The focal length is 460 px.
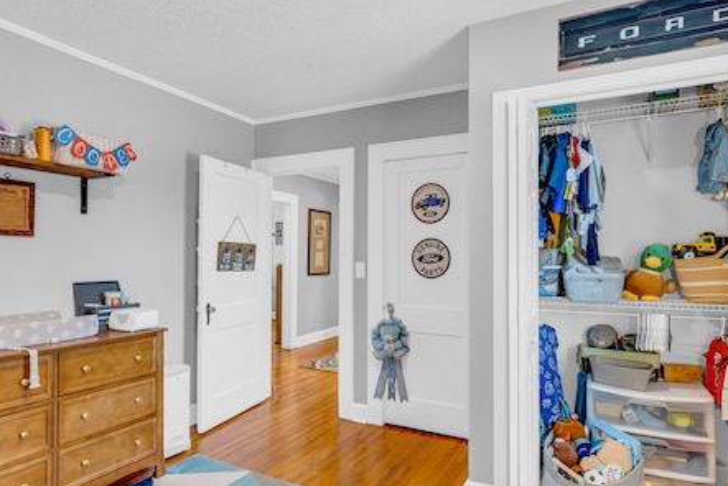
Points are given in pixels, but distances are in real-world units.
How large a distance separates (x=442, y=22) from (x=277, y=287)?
469 centimetres

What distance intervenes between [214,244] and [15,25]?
1.71 metres

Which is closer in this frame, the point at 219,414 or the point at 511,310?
the point at 511,310

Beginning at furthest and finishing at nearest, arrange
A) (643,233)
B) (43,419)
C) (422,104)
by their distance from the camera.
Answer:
(422,104), (643,233), (43,419)

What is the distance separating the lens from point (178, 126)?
3.49 metres

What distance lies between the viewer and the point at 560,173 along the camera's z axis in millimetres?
2616

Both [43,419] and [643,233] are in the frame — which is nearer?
[43,419]

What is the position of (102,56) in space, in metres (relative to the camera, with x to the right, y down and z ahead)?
(-1.62, -1.15, 2.91)

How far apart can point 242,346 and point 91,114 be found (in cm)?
200

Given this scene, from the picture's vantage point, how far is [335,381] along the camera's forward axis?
4706 millimetres

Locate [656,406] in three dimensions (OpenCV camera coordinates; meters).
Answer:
(1.59, 0.89, 2.48)

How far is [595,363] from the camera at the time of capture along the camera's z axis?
261cm

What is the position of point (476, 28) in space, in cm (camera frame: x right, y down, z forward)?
(59, -112, 243)

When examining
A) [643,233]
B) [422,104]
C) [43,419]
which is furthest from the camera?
[422,104]

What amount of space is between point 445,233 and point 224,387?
2.08 m

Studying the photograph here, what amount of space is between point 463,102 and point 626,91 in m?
1.36

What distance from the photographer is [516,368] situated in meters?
2.15

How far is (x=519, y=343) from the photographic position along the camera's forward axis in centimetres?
215

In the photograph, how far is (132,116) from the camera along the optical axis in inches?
124

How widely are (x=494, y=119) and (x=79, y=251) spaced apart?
2.51m

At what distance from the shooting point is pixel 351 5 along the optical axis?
90.3 inches

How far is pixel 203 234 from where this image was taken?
11.2 feet
